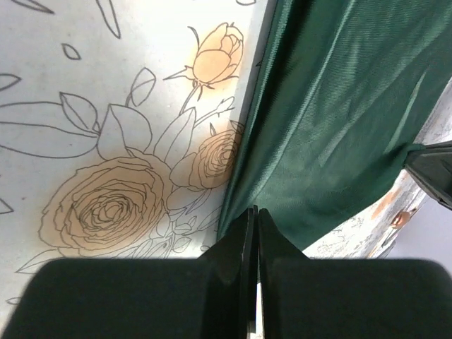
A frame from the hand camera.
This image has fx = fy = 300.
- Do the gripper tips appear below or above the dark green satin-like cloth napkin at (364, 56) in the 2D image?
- Below.
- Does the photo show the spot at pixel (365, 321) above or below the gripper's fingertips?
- Below.
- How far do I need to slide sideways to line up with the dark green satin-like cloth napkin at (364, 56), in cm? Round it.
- Right 5 centimetres.
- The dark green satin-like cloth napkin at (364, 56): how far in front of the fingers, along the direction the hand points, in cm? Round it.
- 6 centimetres.
